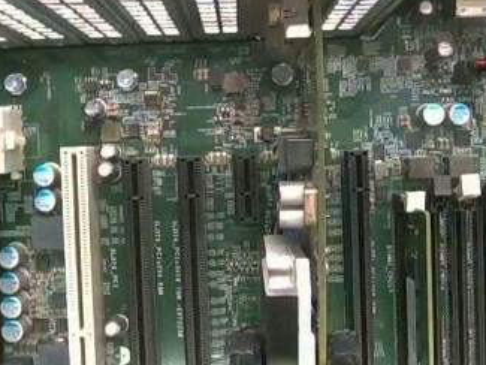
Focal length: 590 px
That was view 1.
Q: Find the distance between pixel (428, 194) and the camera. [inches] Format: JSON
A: {"result_in": 8.2}
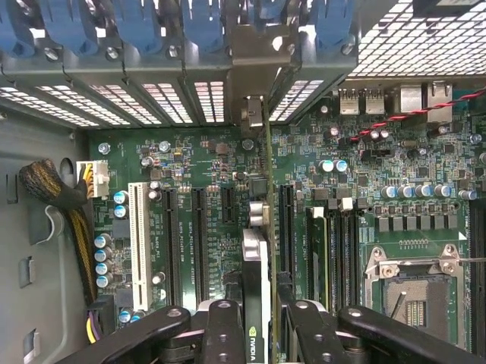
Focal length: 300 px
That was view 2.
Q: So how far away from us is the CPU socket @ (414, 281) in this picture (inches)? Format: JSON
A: {"result_in": 8.6}
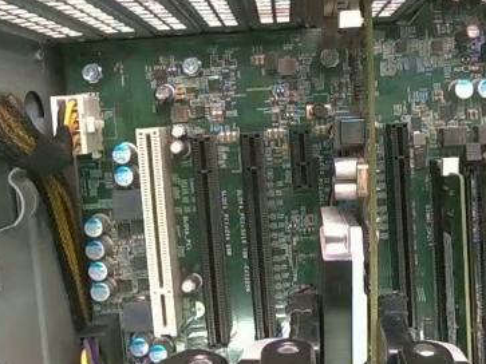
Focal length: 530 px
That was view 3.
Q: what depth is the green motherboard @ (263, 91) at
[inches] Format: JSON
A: {"result_in": 8.8}
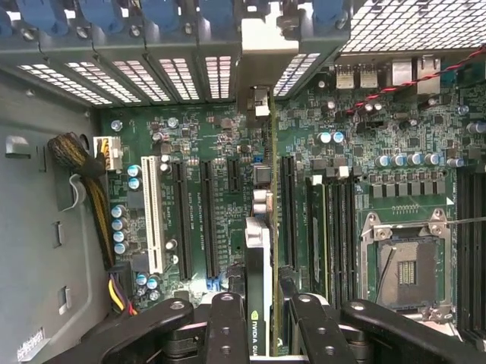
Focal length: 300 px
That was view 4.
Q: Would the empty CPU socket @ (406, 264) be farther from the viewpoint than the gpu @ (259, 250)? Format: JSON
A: {"result": true}
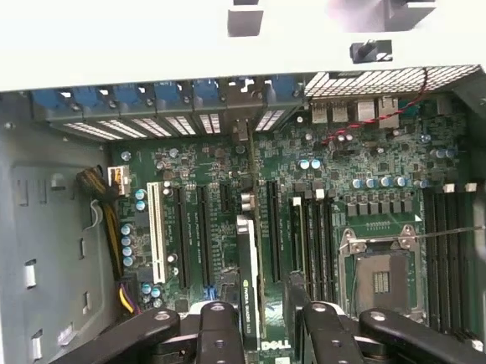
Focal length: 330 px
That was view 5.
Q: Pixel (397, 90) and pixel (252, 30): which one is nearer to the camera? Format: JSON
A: {"result": "pixel (397, 90)"}
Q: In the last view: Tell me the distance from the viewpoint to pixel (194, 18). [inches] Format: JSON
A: {"result_in": 12.0}
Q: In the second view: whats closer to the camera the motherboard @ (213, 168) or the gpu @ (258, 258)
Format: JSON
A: {"result": "gpu"}
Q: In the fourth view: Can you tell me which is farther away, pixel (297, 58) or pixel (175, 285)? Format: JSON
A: {"result": "pixel (175, 285)"}
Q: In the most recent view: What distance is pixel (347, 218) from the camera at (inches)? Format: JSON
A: {"result_in": 11.7}
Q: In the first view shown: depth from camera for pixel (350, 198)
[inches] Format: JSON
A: {"result_in": 8.7}
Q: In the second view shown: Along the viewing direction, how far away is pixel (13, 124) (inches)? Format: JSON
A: {"result_in": 5.6}
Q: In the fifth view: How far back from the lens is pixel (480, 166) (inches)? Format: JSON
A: {"result_in": 11.5}
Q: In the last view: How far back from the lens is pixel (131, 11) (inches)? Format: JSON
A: {"result_in": 11.9}
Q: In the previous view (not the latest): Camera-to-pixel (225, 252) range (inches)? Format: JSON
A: {"result_in": 9.1}
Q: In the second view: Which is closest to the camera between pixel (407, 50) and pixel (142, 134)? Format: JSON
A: {"result": "pixel (407, 50)"}
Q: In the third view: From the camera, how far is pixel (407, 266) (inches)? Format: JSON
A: {"result_in": 8.8}
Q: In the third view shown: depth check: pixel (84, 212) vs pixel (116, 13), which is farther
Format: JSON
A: {"result": "pixel (84, 212)"}
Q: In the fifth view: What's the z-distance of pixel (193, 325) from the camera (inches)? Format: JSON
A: {"result_in": 4.0}
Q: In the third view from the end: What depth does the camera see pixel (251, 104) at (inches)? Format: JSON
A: {"result_in": 8.8}
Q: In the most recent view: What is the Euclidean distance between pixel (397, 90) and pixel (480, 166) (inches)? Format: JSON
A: {"result_in": 4.4}
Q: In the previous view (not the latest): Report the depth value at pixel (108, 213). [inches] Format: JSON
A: {"result_in": 8.6}
